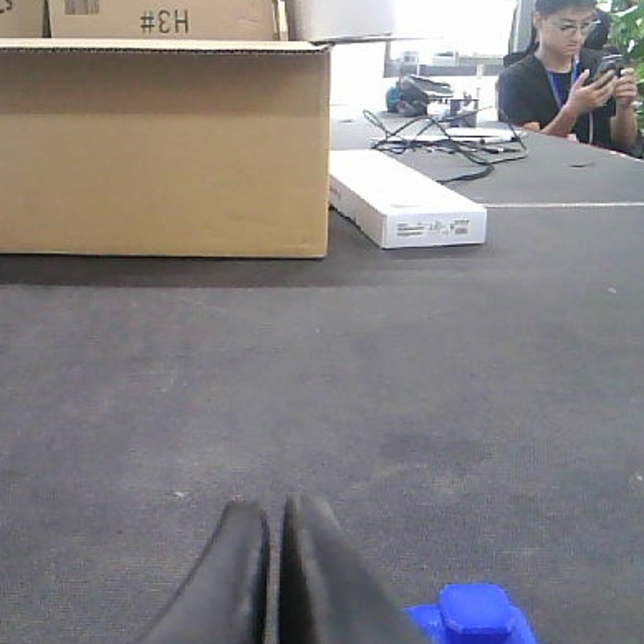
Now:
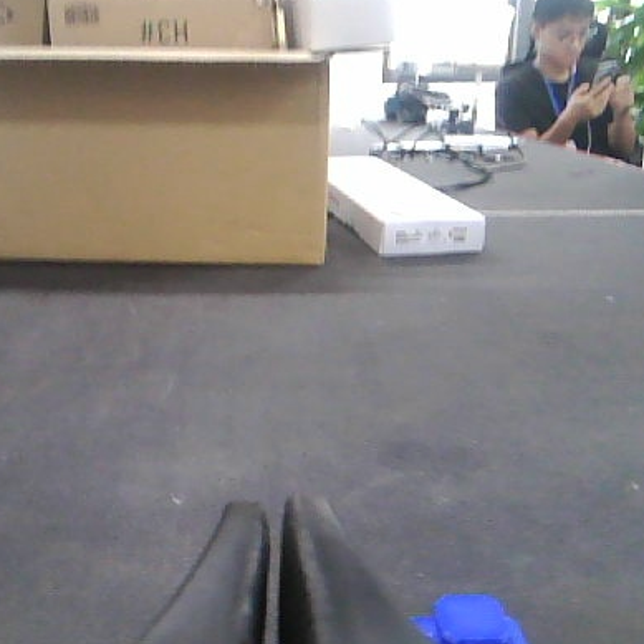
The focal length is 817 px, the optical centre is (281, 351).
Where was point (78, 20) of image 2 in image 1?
[78, 10]
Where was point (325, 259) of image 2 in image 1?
[327, 251]
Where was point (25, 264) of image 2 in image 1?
[26, 258]
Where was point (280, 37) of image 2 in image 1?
[281, 26]
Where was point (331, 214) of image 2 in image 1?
[333, 206]
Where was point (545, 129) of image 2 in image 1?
[547, 122]
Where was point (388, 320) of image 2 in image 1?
[390, 312]
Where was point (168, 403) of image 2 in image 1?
[170, 396]
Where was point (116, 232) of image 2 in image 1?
[117, 226]
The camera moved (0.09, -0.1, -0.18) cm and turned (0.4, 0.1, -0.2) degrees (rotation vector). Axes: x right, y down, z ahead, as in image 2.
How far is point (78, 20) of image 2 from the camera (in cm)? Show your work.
Same point in image 1: (78, 10)
Lens distortion: small
Without the rotation = (78, 10) rotated by (-0.4, -0.1, 0.2) degrees = (78, 16)
Shift in y = 16 - 20 = -4 px, too small to triangulate
Depth by eye: about 92.6 cm
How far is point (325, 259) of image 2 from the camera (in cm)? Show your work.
Same point in image 1: (327, 251)
Lens distortion: small
Without the rotation = (327, 251) rotated by (-0.4, -0.1, 0.2) degrees = (326, 257)
Shift in y = 257 - 259 = -2 px, too small to triangulate
Depth by eye: about 102.7 cm
